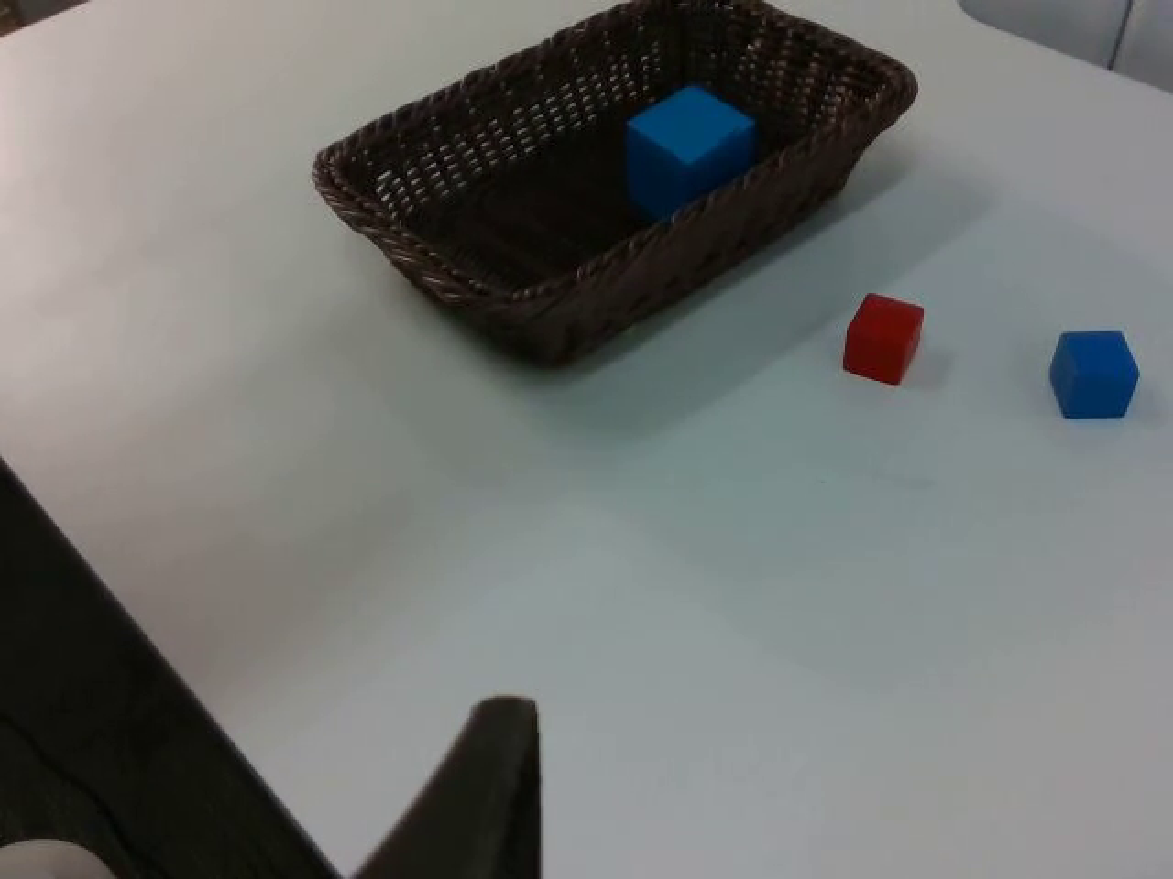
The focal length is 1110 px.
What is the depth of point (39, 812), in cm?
126.8
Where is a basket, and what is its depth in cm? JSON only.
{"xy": [431, 266], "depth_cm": 52.1}
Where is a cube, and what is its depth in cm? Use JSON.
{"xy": [690, 147], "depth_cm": 58.0}
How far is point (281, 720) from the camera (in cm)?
44.3
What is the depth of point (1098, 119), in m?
0.694
